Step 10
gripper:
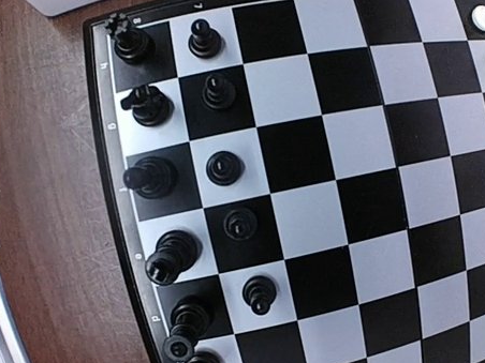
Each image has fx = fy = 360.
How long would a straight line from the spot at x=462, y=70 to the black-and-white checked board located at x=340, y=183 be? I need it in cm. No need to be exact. 10
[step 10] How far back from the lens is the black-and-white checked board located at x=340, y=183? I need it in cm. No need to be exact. 17
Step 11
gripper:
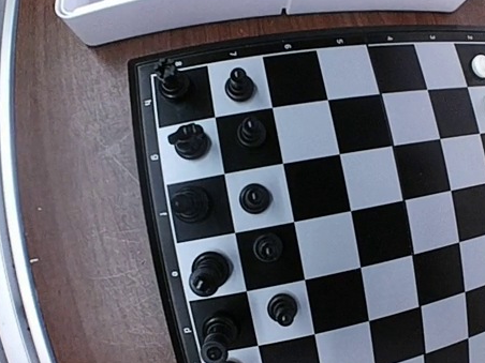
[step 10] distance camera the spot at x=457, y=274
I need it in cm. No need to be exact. 17
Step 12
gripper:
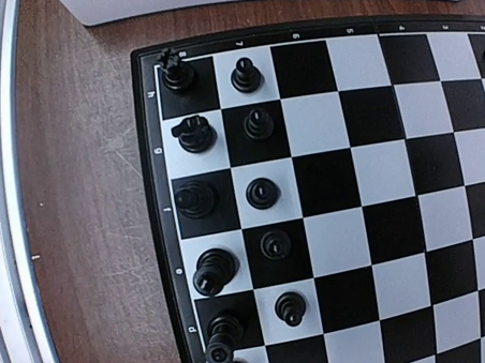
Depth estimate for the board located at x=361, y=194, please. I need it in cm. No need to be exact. 18
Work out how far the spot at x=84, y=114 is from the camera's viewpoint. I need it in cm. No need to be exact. 21
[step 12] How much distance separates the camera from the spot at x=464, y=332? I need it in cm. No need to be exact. 17
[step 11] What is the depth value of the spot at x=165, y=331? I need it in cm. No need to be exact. 20
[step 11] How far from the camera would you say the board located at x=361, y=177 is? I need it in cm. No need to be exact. 19
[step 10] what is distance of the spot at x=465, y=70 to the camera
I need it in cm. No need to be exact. 17
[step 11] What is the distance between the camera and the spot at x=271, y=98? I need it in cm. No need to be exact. 20
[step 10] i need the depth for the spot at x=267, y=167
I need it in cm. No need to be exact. 17
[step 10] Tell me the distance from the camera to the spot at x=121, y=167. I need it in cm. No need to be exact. 17
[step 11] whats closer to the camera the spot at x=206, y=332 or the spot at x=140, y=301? spot at x=206, y=332
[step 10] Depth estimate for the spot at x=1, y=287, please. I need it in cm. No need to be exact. 18
